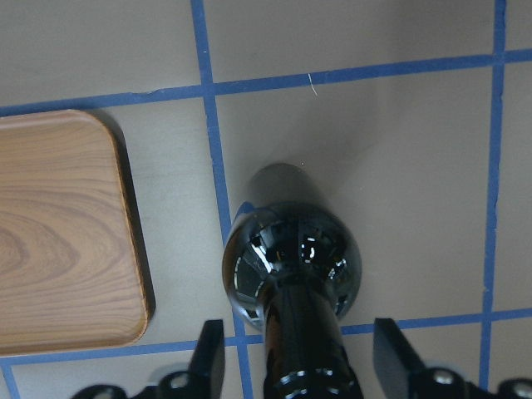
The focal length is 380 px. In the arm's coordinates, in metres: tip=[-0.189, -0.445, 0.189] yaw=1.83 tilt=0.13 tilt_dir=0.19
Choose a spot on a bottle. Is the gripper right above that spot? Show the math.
Bottle: pixel (293, 270)
Going straight down, the gripper lands at: (283, 213)
Offset right in the picture: about -0.001 m
Offset up in the picture: about 0.024 m, after correcting for the viewing angle (in raw pixels, the point is below the landing spot)
Picture right, in the arm's axes = (cos(yaw), sin(yaw)) = (cos(1.83), sin(1.83)) = (-0.256, 0.967)
Picture up, in the arm's axes = (-sin(yaw), cos(yaw)) = (-0.967, -0.256)
Move = offset right * picture right + offset up * picture up = -0.001 * (-0.256, 0.967) + 0.024 * (-0.967, -0.256) = (-0.023, -0.007) m
New position = tip + move = (-0.189, -0.445) + (-0.023, -0.007) = (-0.212, -0.452) m
Distance to move = sqrt((-0.023)^2 + (-0.007)^2) = 0.024 m
Lined up (within 0.02 m)? 0.024 >= 0.02, so no
